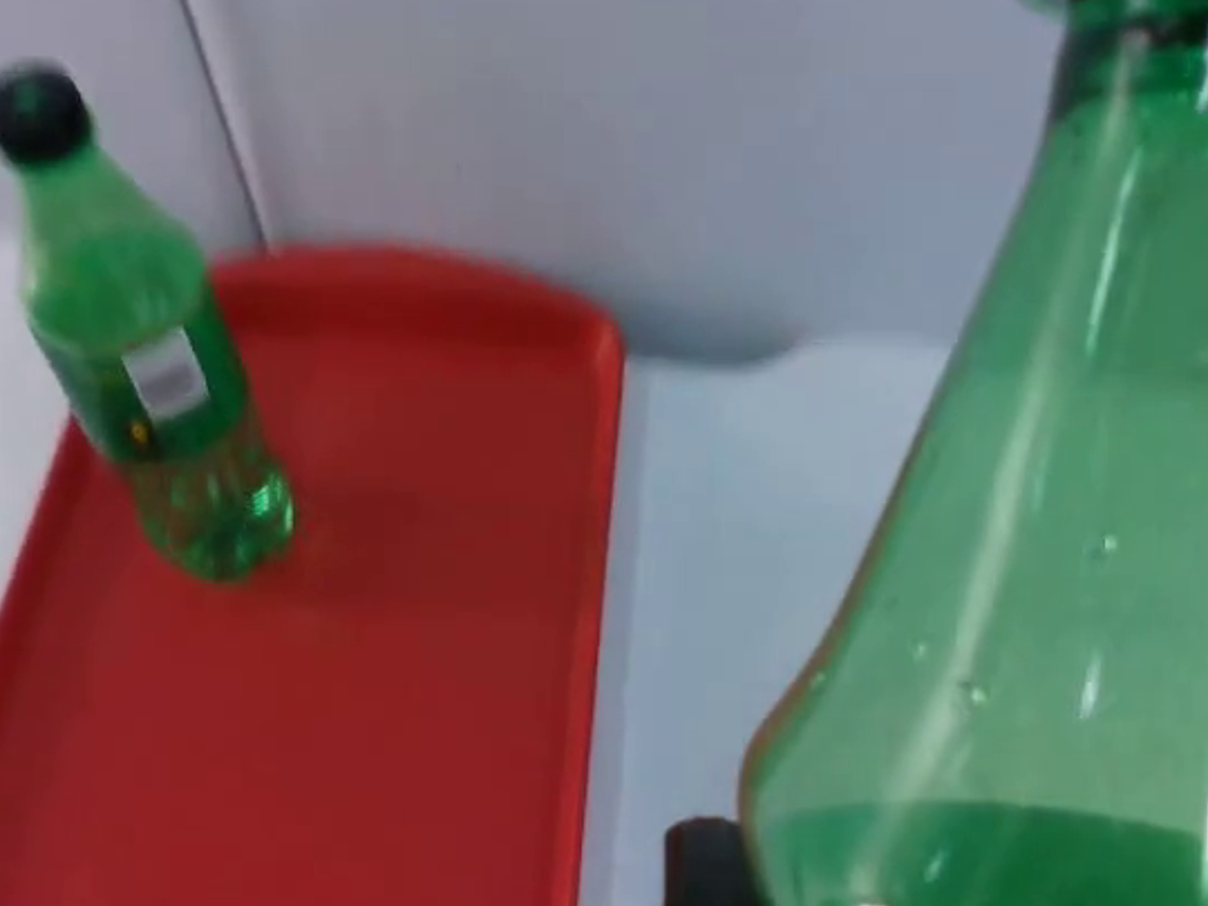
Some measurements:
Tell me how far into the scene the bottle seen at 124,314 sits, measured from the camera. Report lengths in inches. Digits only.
18.4
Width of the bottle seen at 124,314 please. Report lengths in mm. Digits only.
61
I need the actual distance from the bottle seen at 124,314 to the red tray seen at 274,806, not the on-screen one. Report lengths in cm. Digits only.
20.7
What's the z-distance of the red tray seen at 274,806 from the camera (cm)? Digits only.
55.4
